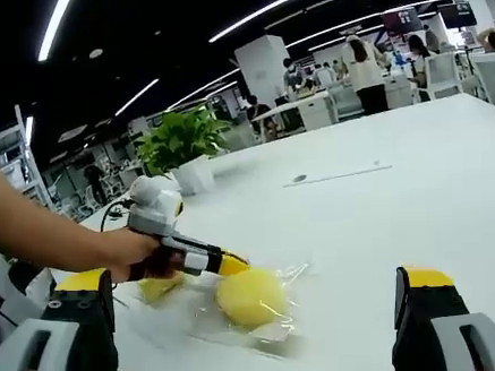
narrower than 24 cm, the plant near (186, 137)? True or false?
True

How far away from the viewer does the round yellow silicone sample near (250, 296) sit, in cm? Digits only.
25.0

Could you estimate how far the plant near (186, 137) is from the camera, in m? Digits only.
0.848

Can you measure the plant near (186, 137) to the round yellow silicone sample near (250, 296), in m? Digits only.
0.698

